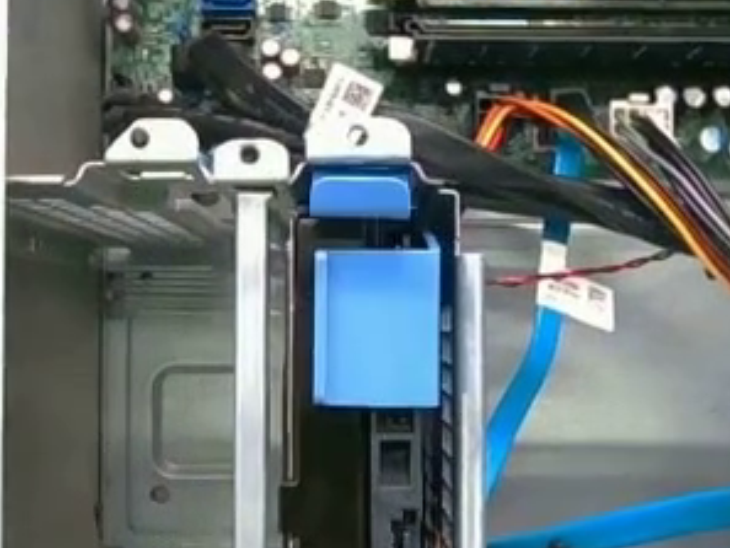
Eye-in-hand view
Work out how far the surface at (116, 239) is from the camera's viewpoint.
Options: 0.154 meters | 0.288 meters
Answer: 0.288 meters
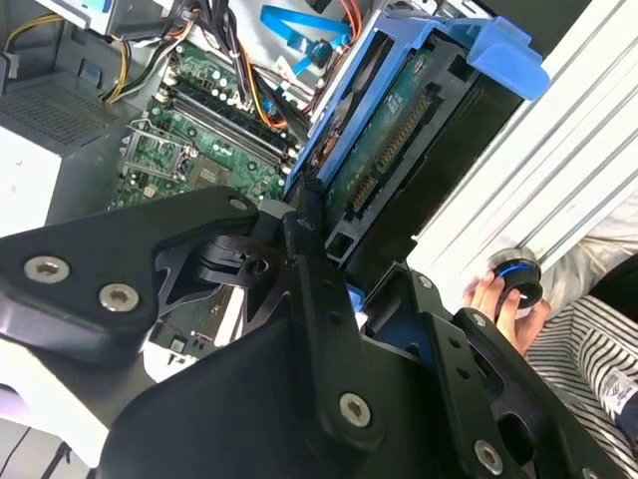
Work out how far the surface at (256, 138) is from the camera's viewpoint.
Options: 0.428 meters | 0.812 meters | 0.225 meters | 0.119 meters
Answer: 0.428 meters
